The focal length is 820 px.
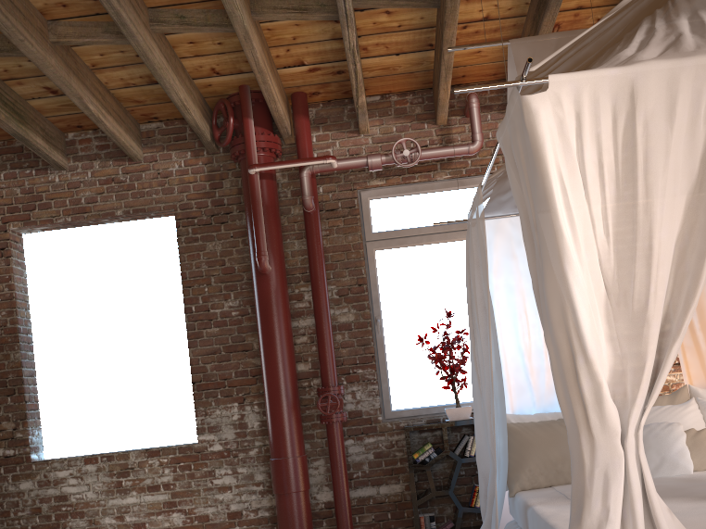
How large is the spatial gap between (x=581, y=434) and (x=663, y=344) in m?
0.42

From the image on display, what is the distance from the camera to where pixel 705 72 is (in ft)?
8.96

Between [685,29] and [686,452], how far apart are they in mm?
2240

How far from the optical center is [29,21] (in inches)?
186

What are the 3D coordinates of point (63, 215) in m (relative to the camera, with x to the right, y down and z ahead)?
(-2.23, -0.37, 6.49)

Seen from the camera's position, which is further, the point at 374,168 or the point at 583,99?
the point at 374,168

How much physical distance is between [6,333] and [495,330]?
399cm

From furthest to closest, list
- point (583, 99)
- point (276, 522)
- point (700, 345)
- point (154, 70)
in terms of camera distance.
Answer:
point (276, 522)
point (154, 70)
point (700, 345)
point (583, 99)

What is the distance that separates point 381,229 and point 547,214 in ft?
12.2

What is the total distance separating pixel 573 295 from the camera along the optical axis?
2.61 metres

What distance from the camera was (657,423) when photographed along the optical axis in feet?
14.4

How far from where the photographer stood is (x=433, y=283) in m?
6.31

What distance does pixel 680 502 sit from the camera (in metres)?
3.37

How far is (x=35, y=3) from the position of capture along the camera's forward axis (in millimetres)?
4801

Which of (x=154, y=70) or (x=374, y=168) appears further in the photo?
(x=374, y=168)

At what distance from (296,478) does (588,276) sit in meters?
3.64

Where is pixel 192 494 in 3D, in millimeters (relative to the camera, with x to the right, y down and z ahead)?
(-1218, 1741, 6097)

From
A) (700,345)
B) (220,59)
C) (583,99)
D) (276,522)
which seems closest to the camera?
(583,99)

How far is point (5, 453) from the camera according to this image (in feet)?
20.5

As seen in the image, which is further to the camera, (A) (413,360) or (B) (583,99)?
(A) (413,360)

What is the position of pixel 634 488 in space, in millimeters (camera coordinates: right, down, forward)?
(909, 718, 2537)

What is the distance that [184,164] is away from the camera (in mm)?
6481

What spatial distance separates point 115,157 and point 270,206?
4.46ft
